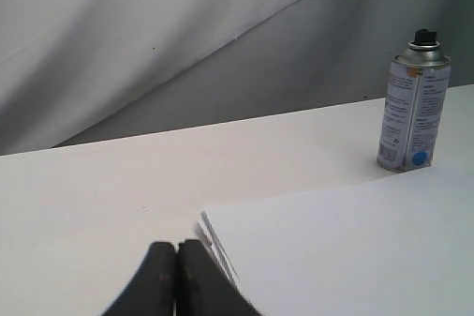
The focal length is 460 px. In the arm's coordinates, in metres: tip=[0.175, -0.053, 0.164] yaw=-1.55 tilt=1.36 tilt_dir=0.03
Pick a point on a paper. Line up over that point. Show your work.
Paper: at (344, 265)
Going straight down, the gripper lands: below the picture
Gap right in the picture ≈ 0.143 m
Gap up in the picture ≈ 0.219 m
Picture right, in the arm's axes = (cos(yaw), sin(yaw)) = (cos(-1.55), sin(-1.55)) = (0.021, -1.000)
Picture up, in the arm's axes = (-sin(yaw), cos(yaw)) = (1.000, 0.021)
Move = gap right × picture right + gap up × picture up = 0.143 × (0.021, -1.000) + 0.219 × (1.000, 0.021) = (0.222, -0.138) m
Goal = tip + move = (0.175, -0.053) + (0.222, -0.138) = (0.397, -0.191) m
Length of the move = √(0.222² + (-0.138)²) = 0.261 m
Lined up to begin with (within 0.02 m)? 0.261 ≥ 0.02, so no
